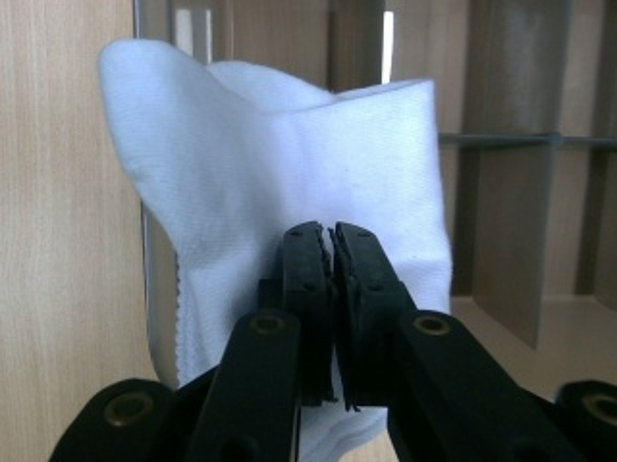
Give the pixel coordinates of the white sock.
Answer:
[268,181]

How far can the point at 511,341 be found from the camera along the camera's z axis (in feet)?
0.527

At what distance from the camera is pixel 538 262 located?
0.489ft

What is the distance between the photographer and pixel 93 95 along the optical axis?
0.177 m

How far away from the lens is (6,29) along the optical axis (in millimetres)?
170

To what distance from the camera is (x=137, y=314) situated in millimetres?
192

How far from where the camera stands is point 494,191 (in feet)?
0.589

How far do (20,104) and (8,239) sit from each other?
0.060 m

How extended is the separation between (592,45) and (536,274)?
4.44 inches

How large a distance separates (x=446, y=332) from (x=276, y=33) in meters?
0.153

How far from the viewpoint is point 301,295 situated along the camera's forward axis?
0.076 meters

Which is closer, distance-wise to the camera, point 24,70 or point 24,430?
point 24,70

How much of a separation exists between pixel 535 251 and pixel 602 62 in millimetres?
102

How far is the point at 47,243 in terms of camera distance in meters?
0.184

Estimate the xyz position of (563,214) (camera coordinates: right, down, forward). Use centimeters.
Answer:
(11.8, -0.8, 19.8)

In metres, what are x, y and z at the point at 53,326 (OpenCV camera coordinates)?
(-0.119, 0.045, 0.190)
